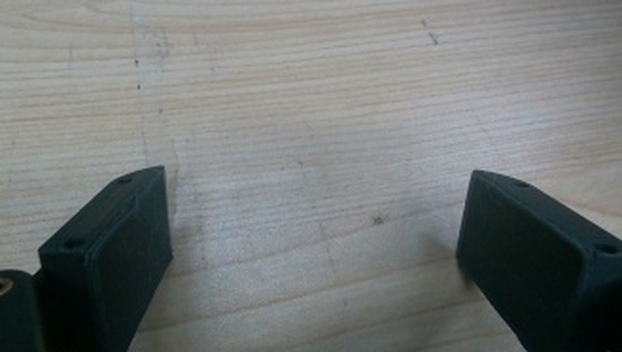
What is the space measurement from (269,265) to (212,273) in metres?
0.01

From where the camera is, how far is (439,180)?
12.1 centimetres

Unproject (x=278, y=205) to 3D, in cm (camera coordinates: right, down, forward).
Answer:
(-0.9, 0.8, 11.3)

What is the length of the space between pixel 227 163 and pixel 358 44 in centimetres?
6.3

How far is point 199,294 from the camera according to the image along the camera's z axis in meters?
0.10

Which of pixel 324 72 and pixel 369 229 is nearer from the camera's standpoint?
pixel 369 229

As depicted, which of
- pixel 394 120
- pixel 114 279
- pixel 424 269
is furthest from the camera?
pixel 394 120

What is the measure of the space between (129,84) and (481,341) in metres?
0.12

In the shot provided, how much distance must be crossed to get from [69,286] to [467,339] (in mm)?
88

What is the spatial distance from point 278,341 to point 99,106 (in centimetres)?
8.9

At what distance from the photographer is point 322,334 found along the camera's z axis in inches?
3.87

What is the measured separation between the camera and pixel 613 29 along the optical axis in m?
0.15

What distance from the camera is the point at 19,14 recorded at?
0.14 m

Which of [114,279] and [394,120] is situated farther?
[394,120]

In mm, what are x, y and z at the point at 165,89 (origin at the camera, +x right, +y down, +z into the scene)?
(-47, -28, 129)

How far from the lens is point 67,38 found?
0.14 m

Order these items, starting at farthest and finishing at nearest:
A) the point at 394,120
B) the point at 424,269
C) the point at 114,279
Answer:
1. the point at 394,120
2. the point at 424,269
3. the point at 114,279

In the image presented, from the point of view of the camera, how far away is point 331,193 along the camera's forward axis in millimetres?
116

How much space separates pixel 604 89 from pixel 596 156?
0.03m

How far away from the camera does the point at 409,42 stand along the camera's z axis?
5.74 inches

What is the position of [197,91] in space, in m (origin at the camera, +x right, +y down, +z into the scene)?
(-0.036, -0.027, 0.129)

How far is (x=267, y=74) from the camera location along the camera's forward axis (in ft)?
0.44

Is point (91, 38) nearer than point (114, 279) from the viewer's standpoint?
No
